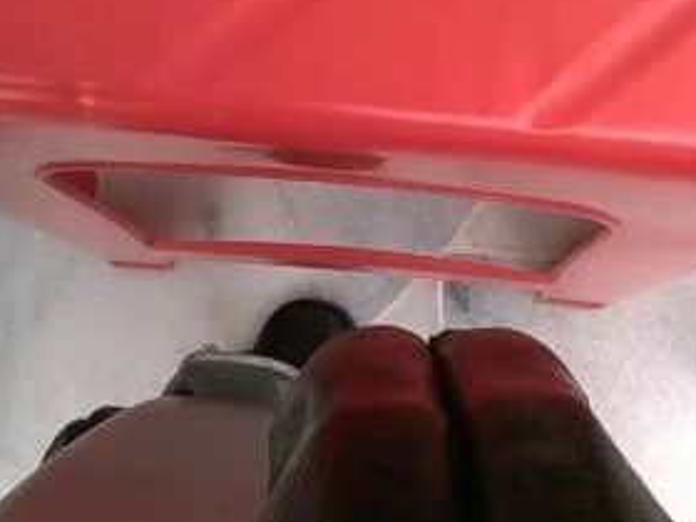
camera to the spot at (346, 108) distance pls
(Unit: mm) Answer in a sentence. Seen from the camera, the spot at (346, 108) lies at a depth of 200 mm.
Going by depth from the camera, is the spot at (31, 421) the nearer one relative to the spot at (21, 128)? nope
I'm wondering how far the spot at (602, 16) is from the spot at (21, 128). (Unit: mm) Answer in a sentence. The 3D distance between the spot at (21, 128) and the spot at (602, 16) comes to 121 mm.
